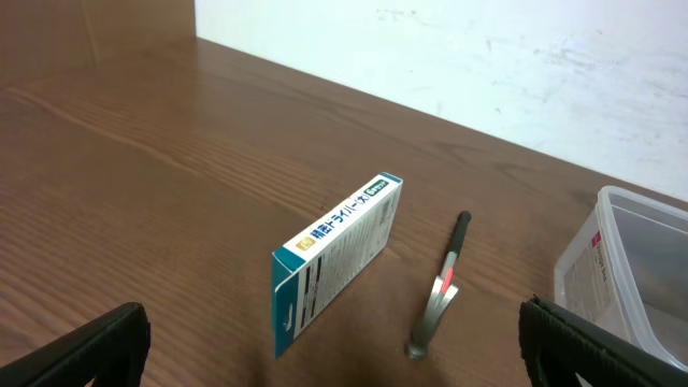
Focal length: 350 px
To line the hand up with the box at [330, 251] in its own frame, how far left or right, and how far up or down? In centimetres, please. 1.0 to the left / 6.2 down
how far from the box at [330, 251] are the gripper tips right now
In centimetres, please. 13.5
